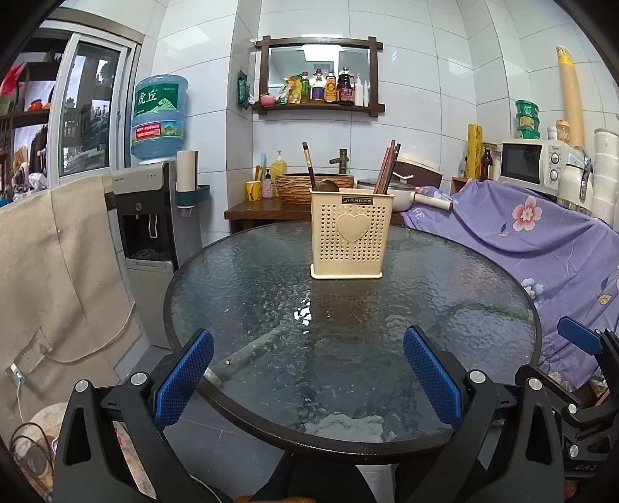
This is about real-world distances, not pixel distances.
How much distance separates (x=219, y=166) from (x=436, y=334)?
1061mm

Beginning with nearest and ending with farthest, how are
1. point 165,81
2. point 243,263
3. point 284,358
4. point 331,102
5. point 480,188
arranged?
point 284,358, point 243,263, point 165,81, point 480,188, point 331,102

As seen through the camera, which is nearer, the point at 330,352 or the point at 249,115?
the point at 330,352

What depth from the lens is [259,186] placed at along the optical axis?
4.096ft

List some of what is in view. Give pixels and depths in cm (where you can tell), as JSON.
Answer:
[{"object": "round glass table", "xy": [445, 310]}, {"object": "long handle", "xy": [310, 165]}, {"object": "water dispenser", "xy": [155, 194]}, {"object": "microwave", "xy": [530, 163]}, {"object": "purple flowered cloth", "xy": [542, 240]}, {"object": "cream perforated utensil holder", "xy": [351, 240], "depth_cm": 39.7}]

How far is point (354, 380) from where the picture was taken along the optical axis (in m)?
0.22

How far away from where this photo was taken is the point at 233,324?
30.7 cm

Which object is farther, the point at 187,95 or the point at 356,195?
the point at 187,95

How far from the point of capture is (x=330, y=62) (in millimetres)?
1069

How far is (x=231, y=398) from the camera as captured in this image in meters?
0.20

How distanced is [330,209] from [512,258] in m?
0.77

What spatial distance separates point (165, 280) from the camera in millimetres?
898

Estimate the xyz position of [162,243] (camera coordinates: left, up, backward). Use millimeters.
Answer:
(615, 72, -859)

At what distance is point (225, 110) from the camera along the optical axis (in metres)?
0.88

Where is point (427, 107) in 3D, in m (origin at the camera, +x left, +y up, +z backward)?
(-0.737, 0.953, -1.123)

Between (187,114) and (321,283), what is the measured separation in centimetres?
106.5

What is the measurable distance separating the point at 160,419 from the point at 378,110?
148.5cm

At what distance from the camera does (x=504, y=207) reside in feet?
2.56
